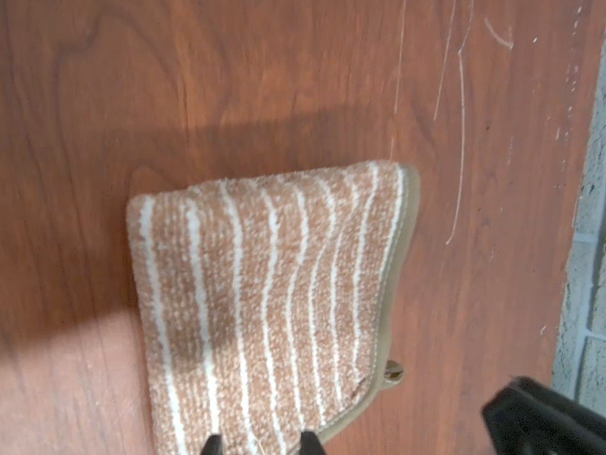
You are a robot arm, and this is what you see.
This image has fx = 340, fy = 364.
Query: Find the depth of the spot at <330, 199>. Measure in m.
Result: Roughly 0.150 meters.
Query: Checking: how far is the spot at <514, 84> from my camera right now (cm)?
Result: The spot at <514, 84> sits about 28.3 centimeters away.
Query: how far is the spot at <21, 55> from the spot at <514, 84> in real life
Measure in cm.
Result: Just about 31.0 centimeters.
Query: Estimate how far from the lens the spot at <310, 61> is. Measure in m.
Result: Looks like 0.162 meters.
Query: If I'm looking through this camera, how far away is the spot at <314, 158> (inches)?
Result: Depth: 6.7 inches.
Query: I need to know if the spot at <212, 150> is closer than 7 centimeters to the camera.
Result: no
